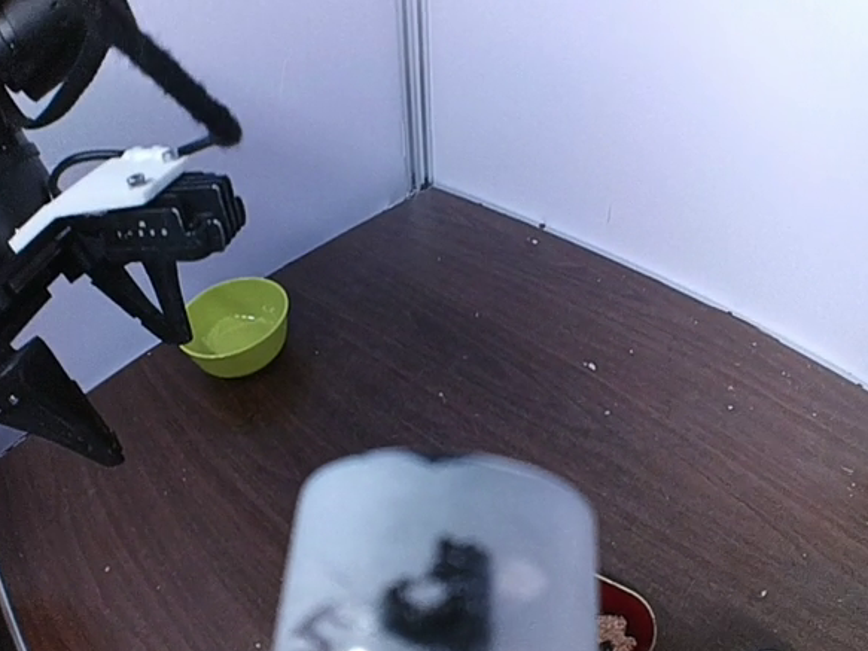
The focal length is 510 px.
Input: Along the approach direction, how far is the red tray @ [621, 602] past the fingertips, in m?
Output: 0.130 meters.
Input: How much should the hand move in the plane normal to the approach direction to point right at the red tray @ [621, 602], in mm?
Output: Right by 106 millimeters / down by 179 millimeters.
